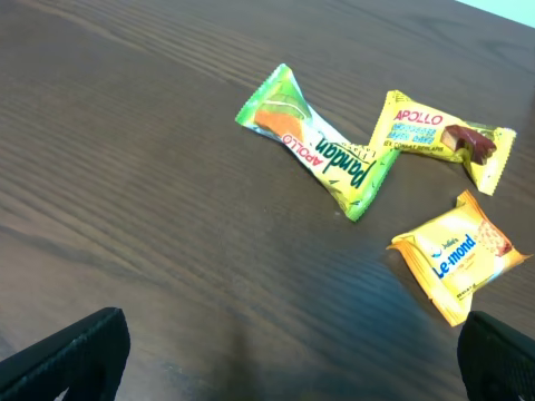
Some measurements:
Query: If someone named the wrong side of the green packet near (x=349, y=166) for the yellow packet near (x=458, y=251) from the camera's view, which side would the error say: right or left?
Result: left
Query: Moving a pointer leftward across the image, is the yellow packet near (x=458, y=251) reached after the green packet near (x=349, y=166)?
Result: no
